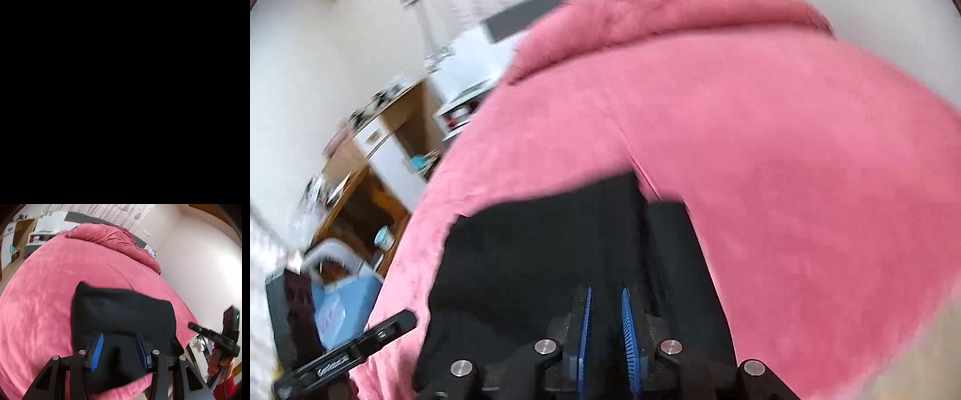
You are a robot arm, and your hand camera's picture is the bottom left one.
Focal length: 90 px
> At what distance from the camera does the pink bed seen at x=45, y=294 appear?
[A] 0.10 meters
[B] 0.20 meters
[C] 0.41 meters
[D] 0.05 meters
B
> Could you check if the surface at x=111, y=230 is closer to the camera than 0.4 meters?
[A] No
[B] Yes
A
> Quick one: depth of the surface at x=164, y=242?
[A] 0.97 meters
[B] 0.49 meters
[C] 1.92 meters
C
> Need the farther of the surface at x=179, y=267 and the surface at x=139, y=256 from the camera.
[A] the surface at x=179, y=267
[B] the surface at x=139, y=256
A
